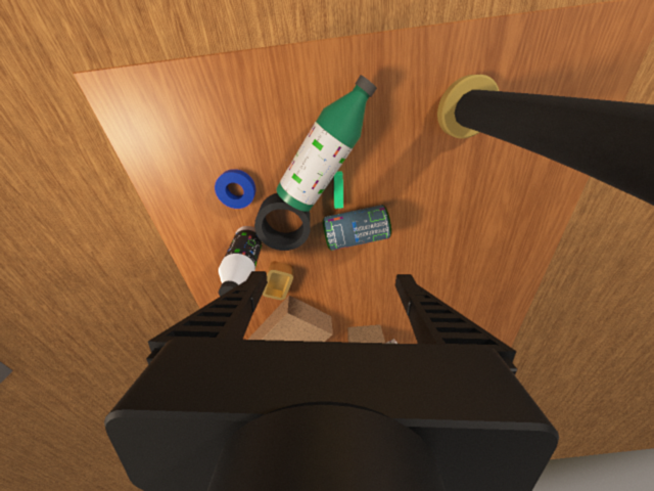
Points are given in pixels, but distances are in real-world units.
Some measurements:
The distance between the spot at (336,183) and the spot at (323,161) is 8.0 cm.
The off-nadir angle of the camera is 33 deg.
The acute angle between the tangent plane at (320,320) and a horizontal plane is 90 deg.
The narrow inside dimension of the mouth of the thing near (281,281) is 4.0 cm.
